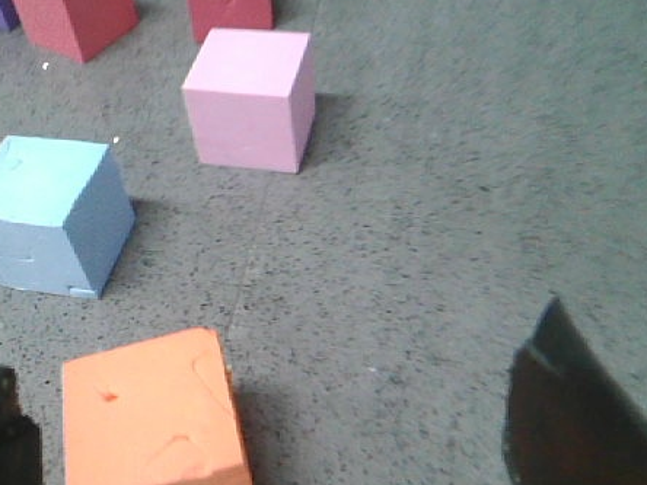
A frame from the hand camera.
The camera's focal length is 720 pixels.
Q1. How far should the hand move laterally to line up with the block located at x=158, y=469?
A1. Left 37 millimeters

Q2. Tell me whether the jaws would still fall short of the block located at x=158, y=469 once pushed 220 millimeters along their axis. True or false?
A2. False

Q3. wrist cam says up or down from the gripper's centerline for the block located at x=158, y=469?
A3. Down

